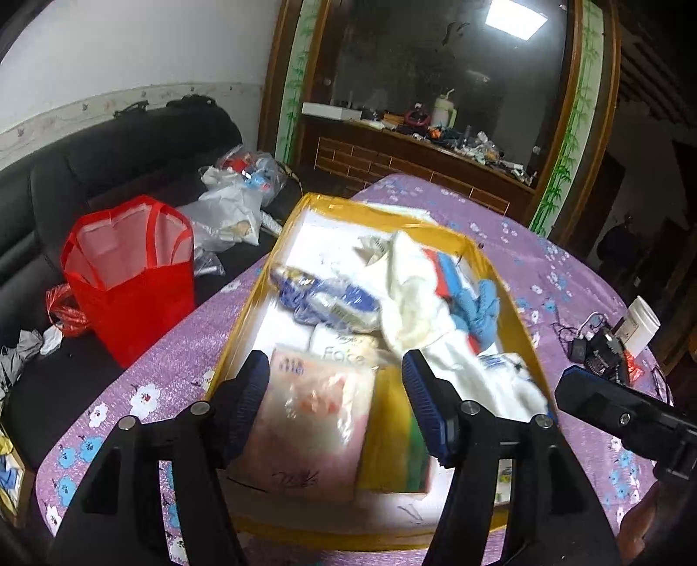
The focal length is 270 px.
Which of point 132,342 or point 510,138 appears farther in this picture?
point 510,138

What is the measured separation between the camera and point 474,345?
0.196 meters

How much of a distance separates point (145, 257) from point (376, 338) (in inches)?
18.86

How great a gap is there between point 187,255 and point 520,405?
0.426m

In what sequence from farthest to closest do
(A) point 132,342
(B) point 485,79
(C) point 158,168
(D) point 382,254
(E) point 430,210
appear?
(B) point 485,79
(C) point 158,168
(E) point 430,210
(A) point 132,342
(D) point 382,254

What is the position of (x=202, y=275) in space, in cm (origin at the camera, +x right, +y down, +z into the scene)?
(-38.0, -2.9, 70.7)

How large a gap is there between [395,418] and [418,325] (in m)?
0.062

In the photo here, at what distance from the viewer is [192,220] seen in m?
0.650

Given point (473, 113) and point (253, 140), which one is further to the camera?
point (253, 140)

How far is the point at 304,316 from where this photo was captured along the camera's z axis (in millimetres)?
194

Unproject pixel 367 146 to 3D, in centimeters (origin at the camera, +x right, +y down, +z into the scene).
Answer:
(15.3, -64.7, 113.4)

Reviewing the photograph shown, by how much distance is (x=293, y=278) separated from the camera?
18.3cm

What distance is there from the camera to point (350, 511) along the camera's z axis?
0.110 metres

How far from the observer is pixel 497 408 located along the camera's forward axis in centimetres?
12.0

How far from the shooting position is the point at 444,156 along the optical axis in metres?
1.015

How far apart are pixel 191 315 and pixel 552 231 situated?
5.318ft

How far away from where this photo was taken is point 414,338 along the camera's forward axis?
16.4cm

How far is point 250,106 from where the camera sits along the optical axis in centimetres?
134.9

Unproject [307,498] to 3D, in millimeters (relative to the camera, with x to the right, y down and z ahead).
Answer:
(-12, 94, 91)

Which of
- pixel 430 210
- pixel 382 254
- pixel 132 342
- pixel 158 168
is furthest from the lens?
pixel 158 168

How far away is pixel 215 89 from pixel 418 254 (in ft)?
4.988

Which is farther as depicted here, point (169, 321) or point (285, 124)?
point (285, 124)

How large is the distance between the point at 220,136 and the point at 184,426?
4.218 ft
